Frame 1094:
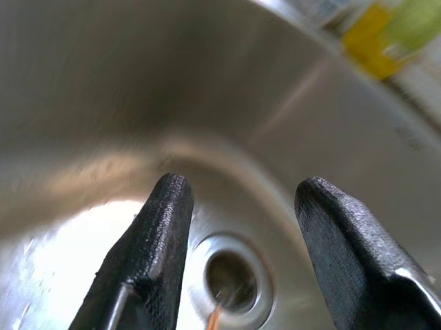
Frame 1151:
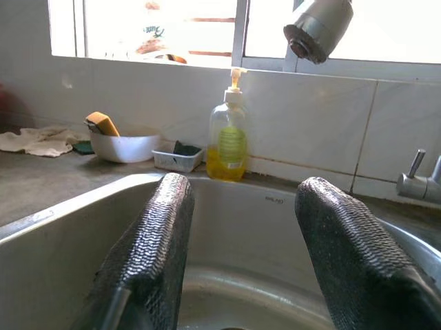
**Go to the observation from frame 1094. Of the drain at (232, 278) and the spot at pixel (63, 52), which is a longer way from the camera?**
the drain at (232, 278)

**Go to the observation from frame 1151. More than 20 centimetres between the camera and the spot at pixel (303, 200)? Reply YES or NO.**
NO

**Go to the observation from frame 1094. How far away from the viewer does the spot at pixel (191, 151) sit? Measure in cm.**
~35.3 centimetres

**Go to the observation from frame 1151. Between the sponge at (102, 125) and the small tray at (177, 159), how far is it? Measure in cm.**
~13.9 centimetres

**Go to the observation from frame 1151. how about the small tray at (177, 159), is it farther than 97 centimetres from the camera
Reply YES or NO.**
NO

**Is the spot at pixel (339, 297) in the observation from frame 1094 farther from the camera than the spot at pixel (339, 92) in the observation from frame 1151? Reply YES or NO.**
NO

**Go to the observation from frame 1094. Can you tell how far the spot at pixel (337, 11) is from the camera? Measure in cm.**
~29.2 centimetres

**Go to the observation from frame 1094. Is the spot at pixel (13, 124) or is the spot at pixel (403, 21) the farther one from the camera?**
the spot at pixel (403, 21)

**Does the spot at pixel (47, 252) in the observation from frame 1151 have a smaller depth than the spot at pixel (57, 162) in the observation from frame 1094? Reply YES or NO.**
NO

